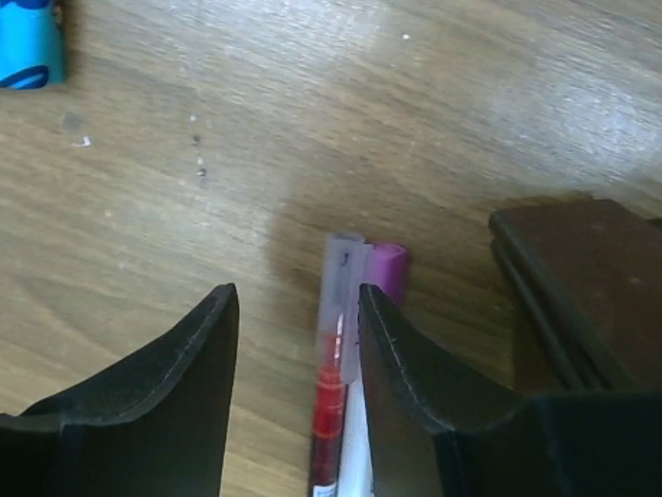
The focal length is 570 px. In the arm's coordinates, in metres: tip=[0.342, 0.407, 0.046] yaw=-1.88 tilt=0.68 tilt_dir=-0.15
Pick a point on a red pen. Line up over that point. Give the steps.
Red pen: pixel (346, 250)
Where the gripper would land: (311, 272)
Offset right in the picture ≈ 0.011 m
Offset up in the picture ≈ 0.007 m
Picture right, in the arm's axes = (cos(yaw), sin(yaw)) = (cos(-1.88), sin(-1.88)) = (-0.304, -0.953)
Picture up, in the arm's axes = (-sin(yaw), cos(yaw)) = (0.953, -0.304)
Move = offset right · picture right + offset up · picture up = 0.011 · (-0.304, -0.953) + 0.007 · (0.953, -0.304) = (0.003, -0.013) m
Goal = tip + move = (0.342, 0.407) + (0.003, -0.013) = (0.345, 0.394) m
Distance to move = √(0.003² + (-0.013)²) = 0.013 m
Lined up before the move (within 0.02 m)? 0.013 < 0.02, so yes
